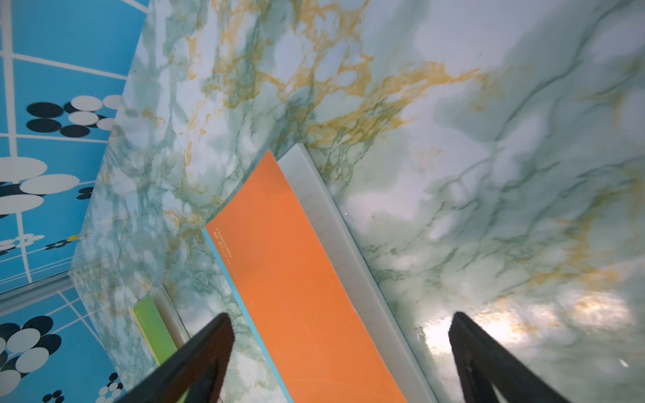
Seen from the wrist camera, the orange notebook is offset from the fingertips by 0.005 m left.
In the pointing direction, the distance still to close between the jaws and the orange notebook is 0.040 m.
